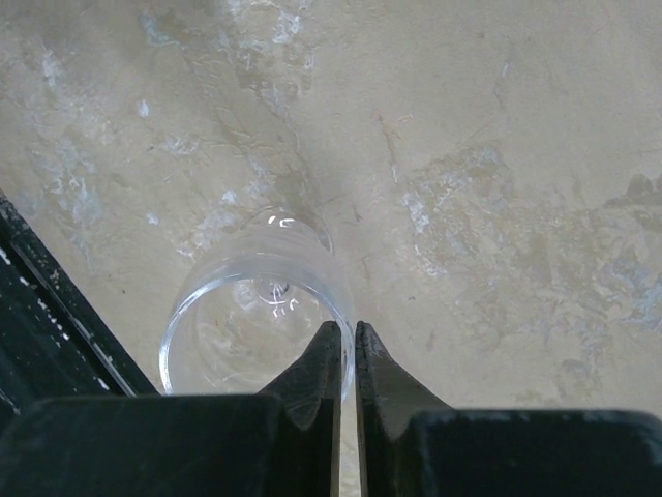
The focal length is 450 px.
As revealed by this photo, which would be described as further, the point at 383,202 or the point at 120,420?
the point at 383,202

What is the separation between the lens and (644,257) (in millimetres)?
315

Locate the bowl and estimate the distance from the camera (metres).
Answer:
(251, 322), 0.322 metres

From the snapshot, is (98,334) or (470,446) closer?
(470,446)

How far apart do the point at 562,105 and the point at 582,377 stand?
20.3 centimetres

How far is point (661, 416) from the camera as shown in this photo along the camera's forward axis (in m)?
0.338

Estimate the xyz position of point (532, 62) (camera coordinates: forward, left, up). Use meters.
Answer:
(0.291, -0.134, 0.123)

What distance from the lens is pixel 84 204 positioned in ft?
1.004

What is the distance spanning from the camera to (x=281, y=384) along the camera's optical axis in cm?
9.0

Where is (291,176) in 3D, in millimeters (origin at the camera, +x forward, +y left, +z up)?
(303, 26, 48)

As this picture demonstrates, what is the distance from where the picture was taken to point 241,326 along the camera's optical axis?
32.3cm

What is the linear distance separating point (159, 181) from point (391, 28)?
0.593 ft

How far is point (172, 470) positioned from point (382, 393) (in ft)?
0.187

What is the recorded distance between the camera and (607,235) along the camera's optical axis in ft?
1.024

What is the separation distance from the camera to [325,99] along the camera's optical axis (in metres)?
0.295

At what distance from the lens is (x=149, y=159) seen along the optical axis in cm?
30.1

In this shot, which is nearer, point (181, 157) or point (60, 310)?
point (181, 157)

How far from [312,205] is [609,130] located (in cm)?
21.1
